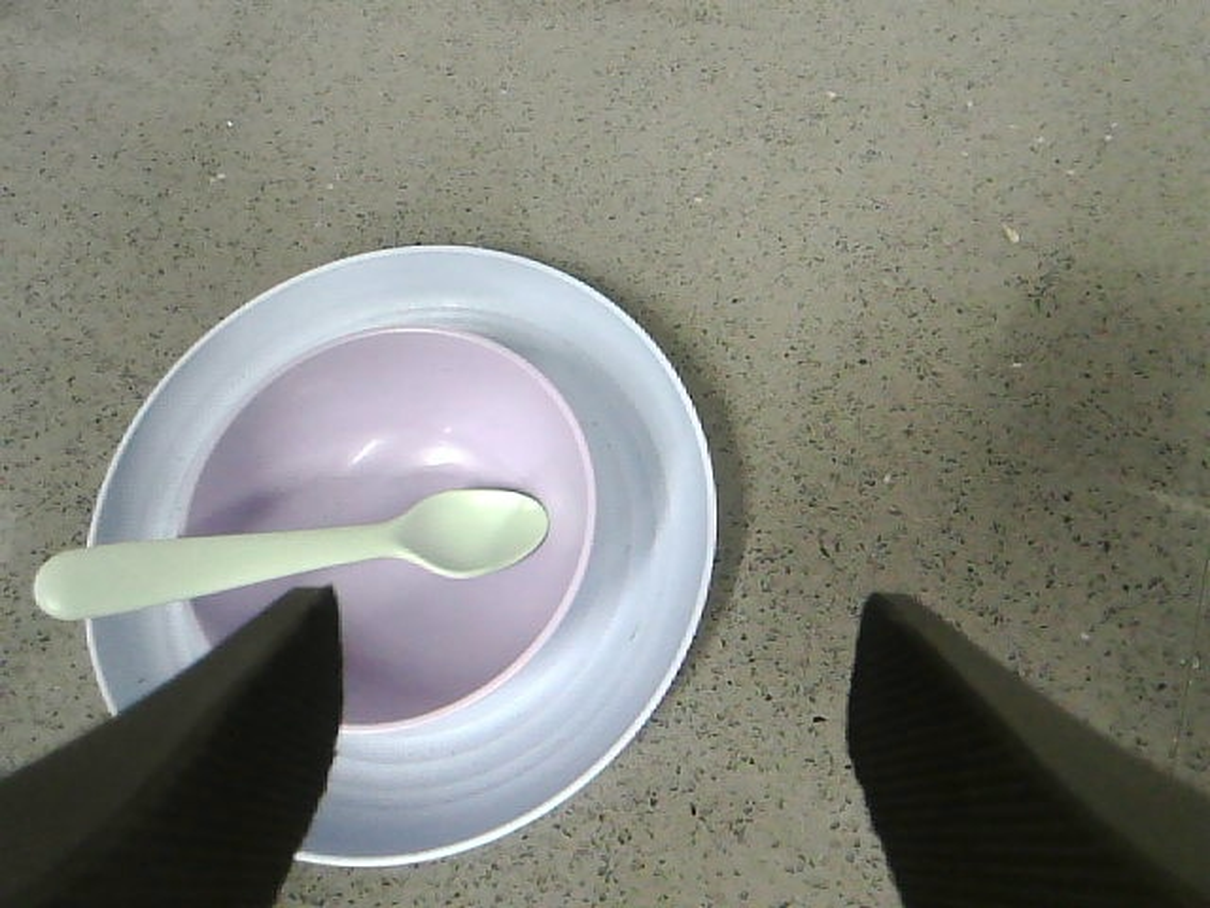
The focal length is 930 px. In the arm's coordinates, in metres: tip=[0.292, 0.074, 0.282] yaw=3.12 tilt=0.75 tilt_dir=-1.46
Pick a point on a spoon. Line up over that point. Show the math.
Spoon: pixel (464, 534)
Spot straight below the gripper: (669, 739)
Error right in the image ≈ -0.072 m
Error up in the image ≈ 0.067 m
Image right, in the arm's axes = (cos(yaw), sin(yaw)) = (cos(3.12), sin(3.12)) = (-1.000, 0.022)
Image up, in the arm's axes = (-sin(yaw), cos(yaw)) = (-0.022, -1.000)
Move = error right * image right + error up * image up = -0.072 * (-1.000, 0.022) + 0.067 * (-0.022, -1.000) = (0.071, -0.069) m
Target = tip + move = (0.292, 0.074) + (0.071, -0.069) = (0.363, 0.005) m
Distance to move = sqrt(0.071^2 + (-0.069)^2) = 0.099 m
Lined up already (within 0.02 m)? 0.099 >= 0.02, so no
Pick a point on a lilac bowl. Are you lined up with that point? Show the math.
Lilac bowl: pixel (380, 420)
Spot straight below the gripper: (669, 739)
Error right in the image ≈ -0.106 m
Error up in the image ≈ 0.112 m
Image right, in the arm's axes = (cos(yaw), sin(yaw)) = (cos(3.12), sin(3.12)) = (-1.000, 0.022)
Image up, in the arm's axes = (-sin(yaw), cos(yaw)) = (-0.022, -1.000)
Move = error right * image right + error up * image up = -0.106 * (-1.000, 0.022) + 0.112 * (-0.022, -1.000) = (0.104, -0.114) m
Target = tip + move = (0.292, 0.074) + (0.104, -0.114) = (0.396, -0.040) m
Distance to move = sqrt(0.104^2 + (-0.114)^2) = 0.154 m
Lined up (within 0.02 m)? 0.154 >= 0.02, so no
